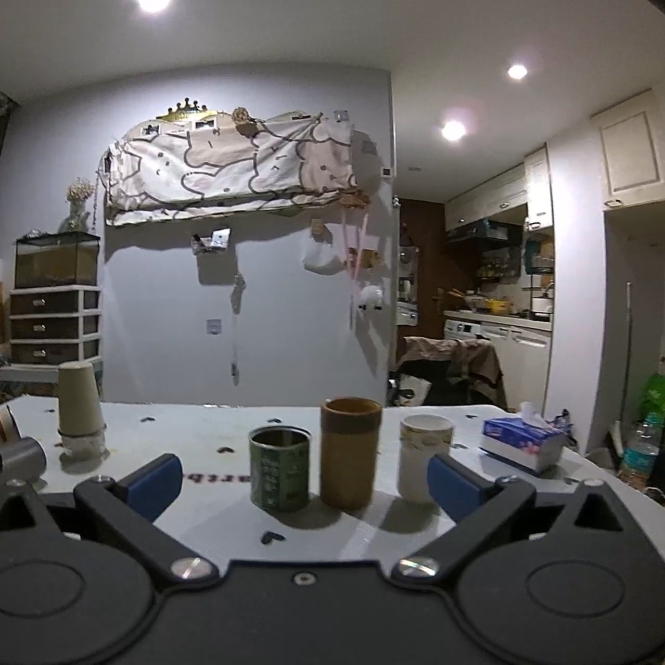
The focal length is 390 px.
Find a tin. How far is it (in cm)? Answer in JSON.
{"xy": [279, 475], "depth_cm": 41.0}
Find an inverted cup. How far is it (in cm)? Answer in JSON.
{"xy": [79, 399], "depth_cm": 49.5}
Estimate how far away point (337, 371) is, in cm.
143.5
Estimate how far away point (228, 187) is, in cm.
127.0
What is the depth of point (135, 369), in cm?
139.4
